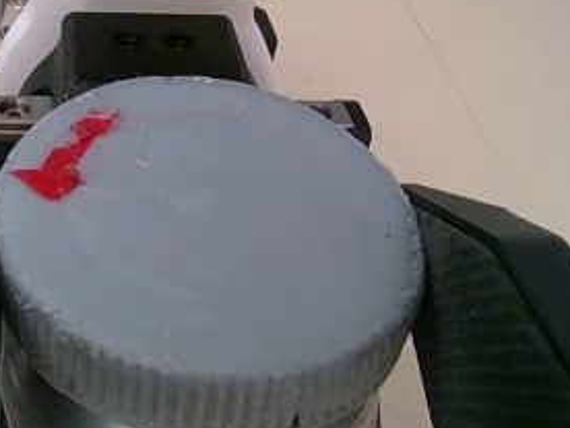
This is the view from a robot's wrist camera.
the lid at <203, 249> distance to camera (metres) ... 0.086
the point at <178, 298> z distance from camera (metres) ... 0.081
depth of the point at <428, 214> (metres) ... 0.098
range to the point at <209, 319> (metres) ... 0.080
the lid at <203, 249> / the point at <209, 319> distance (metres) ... 0.009
